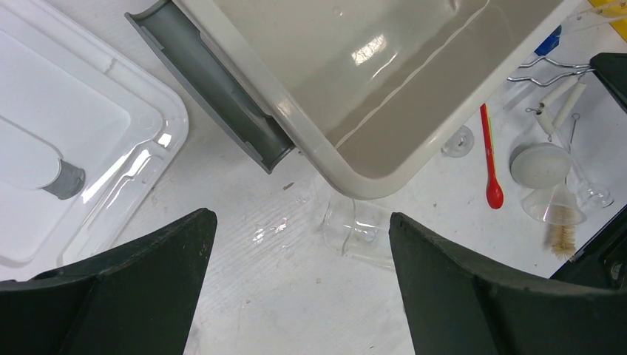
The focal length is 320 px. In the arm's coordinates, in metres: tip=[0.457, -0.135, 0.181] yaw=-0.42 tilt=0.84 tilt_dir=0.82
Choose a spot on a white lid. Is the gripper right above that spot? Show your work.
White lid: pixel (92, 115)
Spot straight below the gripper: (248, 181)
Error right in the image ≈ -0.125 m
Error up in the image ≈ 0.058 m
Image right, in the arm's axes = (cos(yaw), sin(yaw)) = (cos(-0.42), sin(-0.42)) = (0.913, -0.408)
Image up, in the arm's axes = (-sin(yaw), cos(yaw)) = (0.408, 0.913)
Move = error right × image right + error up × image up = -0.125 × (0.913, -0.408) + 0.058 × (0.408, 0.913) = (-0.090, 0.104) m
Target = tip + move = (0.457, -0.135) + (-0.090, 0.104) = (0.367, -0.031) m
Distance to move = √((-0.090)² + 0.104²) = 0.138 m
Lined up (within 0.02 m)? 0.138 ≥ 0.02, so no
